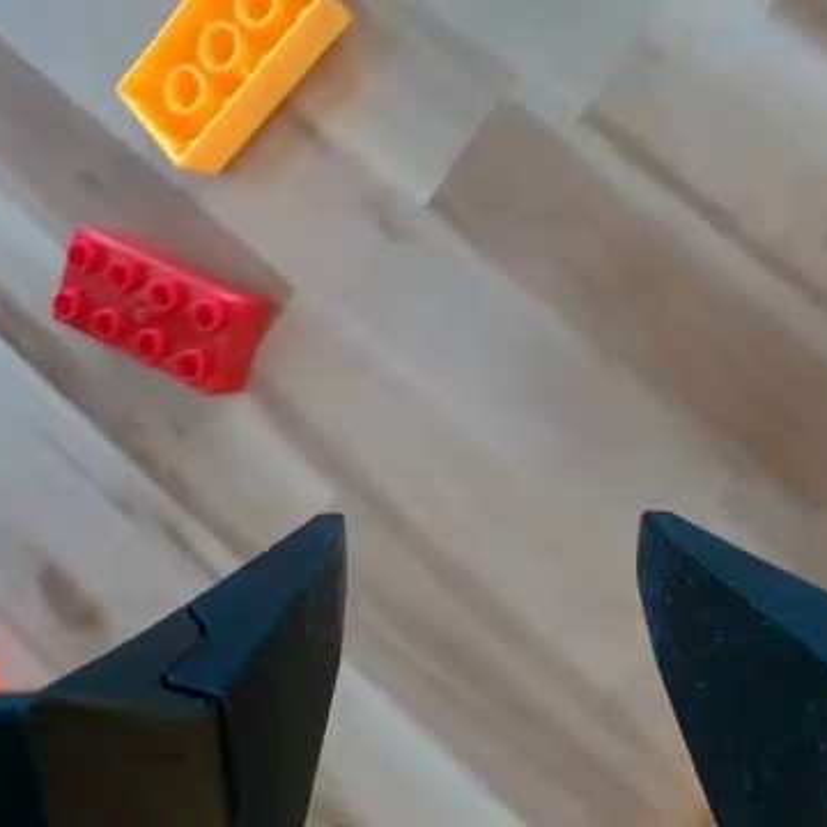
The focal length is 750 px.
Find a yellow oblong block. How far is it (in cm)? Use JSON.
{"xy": [235, 49], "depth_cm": 20.7}
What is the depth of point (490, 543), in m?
0.229
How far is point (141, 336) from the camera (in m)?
0.229
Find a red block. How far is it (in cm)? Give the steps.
Pixel: (178, 320)
Endpoints: (65, 272), (254, 354)
Span in pixels = sqrt((254 - 65)^2 + (354 - 272)^2) = 206 px
Physical span: about 6.6 cm
Distance = focal length * physical span / span in pixels = 750 * 6.6 / 206 = 24.0 cm
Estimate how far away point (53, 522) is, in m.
0.277
